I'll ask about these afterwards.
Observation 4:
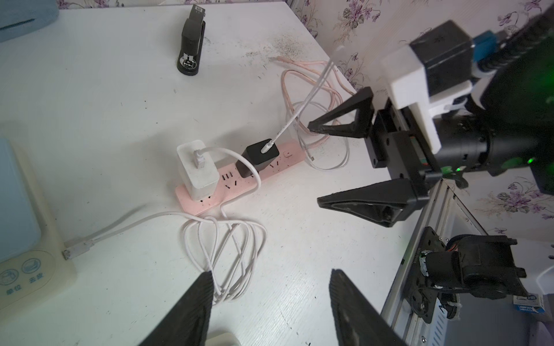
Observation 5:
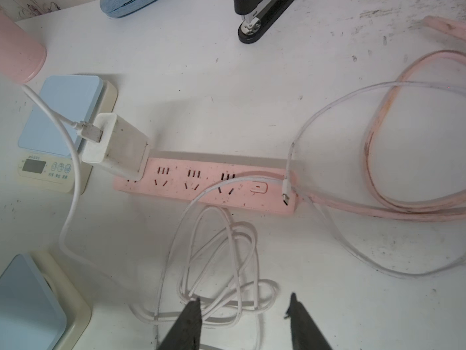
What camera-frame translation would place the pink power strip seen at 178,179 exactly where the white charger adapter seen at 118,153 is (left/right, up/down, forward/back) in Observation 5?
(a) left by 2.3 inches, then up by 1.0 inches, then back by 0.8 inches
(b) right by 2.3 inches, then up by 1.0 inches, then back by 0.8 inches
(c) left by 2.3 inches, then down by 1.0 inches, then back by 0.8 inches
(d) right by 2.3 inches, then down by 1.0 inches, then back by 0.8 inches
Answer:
(a) left by 2.3 inches, then up by 1.0 inches, then back by 0.8 inches
